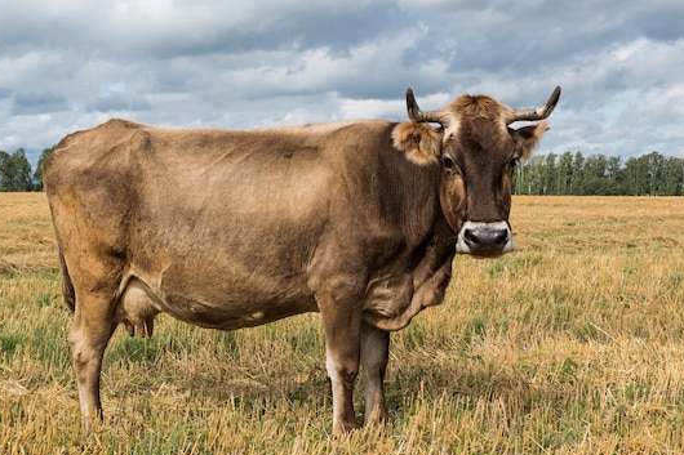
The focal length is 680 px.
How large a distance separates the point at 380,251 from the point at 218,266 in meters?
1.27

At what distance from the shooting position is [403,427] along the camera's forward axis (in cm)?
519

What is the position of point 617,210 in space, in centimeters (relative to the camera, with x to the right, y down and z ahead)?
(1760, -107, 4372)

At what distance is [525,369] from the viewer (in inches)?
270

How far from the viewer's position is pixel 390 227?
534 centimetres

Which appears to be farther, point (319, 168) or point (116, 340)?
point (116, 340)

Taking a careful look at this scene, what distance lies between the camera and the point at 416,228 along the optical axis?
18.1 ft

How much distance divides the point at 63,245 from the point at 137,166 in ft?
3.24

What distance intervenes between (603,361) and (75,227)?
5.28 m

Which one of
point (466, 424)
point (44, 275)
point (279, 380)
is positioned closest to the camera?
point (466, 424)

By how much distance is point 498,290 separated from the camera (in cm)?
1047

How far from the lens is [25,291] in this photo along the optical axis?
33.7ft

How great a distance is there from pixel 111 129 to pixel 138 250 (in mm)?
1178

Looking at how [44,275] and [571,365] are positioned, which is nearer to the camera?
[571,365]

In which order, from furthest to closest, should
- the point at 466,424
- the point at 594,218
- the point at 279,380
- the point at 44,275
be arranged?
1. the point at 594,218
2. the point at 44,275
3. the point at 279,380
4. the point at 466,424

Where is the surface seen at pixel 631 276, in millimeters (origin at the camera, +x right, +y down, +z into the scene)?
(4892, 828, 11560)

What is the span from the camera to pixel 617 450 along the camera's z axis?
16.0ft

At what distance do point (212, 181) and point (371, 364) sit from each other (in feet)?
6.64

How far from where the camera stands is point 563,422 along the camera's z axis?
5463 mm

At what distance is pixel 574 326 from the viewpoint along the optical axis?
8.72 metres

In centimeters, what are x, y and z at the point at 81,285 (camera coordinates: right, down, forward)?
(-218, 49, 565)

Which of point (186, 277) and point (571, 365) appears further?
point (571, 365)

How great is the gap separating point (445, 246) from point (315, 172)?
1.26 meters
